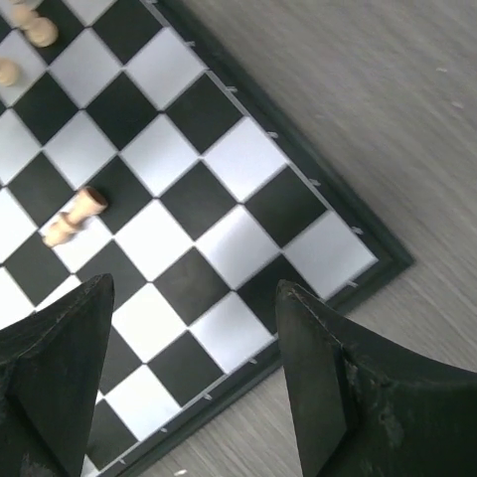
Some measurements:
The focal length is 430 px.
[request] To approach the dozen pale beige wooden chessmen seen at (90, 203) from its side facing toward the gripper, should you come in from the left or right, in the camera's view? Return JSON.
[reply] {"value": "right"}
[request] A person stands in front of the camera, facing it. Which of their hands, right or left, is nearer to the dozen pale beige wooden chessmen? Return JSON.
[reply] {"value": "right"}
